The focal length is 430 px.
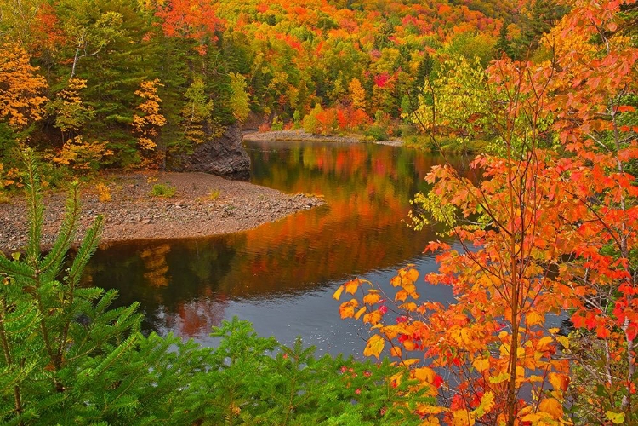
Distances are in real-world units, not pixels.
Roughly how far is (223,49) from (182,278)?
139 ft

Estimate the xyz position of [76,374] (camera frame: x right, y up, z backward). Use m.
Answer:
(-1.31, -0.87, -2.32)

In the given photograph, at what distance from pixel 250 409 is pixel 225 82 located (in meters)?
37.9

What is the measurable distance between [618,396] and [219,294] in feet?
38.8

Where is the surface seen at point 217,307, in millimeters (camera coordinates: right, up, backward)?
(-3196, -2982, -13570)

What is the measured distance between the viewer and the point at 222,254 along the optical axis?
1800 centimetres

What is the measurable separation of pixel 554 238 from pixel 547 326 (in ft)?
26.8

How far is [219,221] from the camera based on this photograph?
2188 cm

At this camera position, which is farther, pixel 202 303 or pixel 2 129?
pixel 2 129

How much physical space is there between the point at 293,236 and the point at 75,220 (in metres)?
18.3

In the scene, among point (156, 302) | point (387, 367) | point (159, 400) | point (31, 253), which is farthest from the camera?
point (156, 302)

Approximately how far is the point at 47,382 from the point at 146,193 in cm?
2465

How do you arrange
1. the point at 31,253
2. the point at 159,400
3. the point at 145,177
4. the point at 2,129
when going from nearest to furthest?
the point at 31,253 → the point at 159,400 → the point at 2,129 → the point at 145,177

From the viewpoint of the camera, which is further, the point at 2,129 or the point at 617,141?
the point at 2,129

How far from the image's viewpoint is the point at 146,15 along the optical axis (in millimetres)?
30844

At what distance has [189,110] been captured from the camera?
32.1m

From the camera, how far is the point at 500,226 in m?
2.75

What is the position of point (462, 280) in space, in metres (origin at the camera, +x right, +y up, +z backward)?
(1.71, -0.80, -5.14)

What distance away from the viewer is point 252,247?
18781 millimetres

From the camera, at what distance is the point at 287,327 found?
1235 centimetres

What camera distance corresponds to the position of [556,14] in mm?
50094

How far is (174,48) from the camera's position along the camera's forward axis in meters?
30.8
